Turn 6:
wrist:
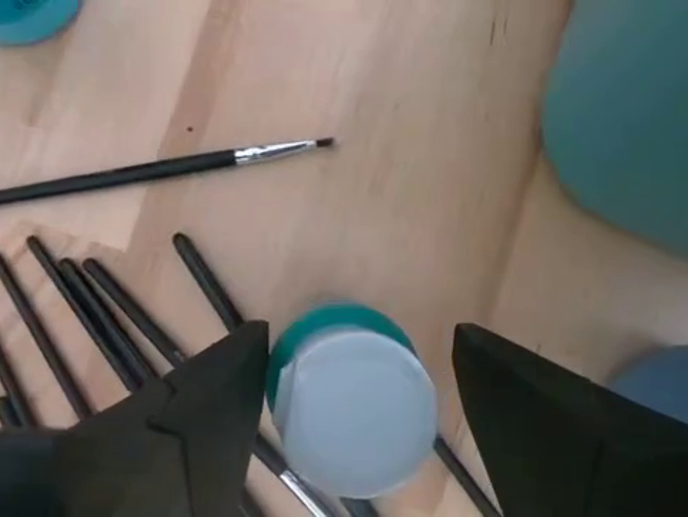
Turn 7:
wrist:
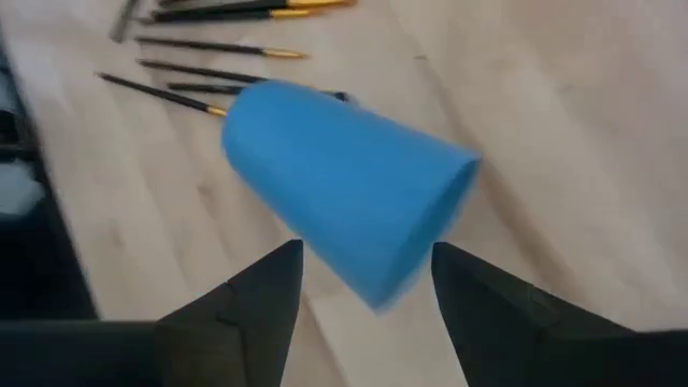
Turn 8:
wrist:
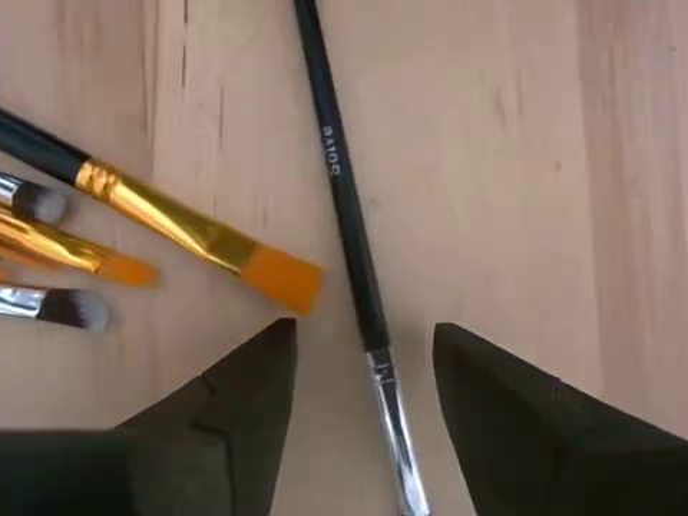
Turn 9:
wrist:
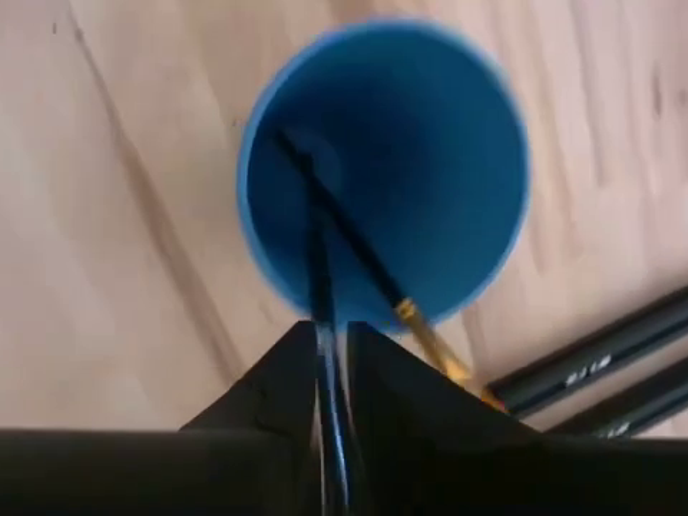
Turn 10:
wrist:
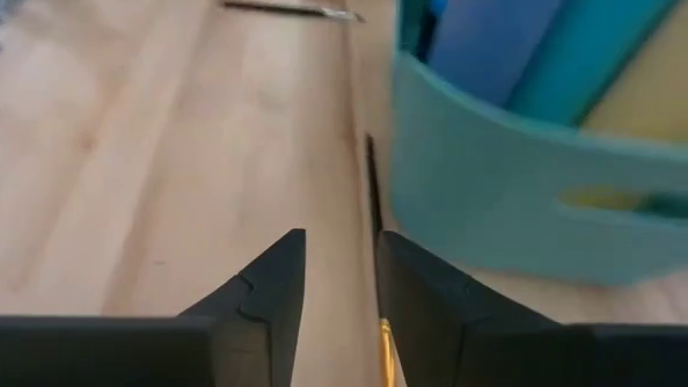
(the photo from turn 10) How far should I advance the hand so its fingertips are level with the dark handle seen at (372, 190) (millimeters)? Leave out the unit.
127
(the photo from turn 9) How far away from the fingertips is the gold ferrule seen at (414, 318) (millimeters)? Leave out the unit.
33
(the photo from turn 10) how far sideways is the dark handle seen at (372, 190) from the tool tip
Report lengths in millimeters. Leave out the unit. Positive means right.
26
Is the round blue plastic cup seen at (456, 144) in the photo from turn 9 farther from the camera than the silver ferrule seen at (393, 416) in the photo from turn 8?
Yes
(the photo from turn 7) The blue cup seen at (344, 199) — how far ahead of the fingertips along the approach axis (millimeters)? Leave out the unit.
29
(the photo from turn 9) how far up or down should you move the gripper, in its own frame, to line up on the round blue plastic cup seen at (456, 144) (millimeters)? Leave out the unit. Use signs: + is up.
38
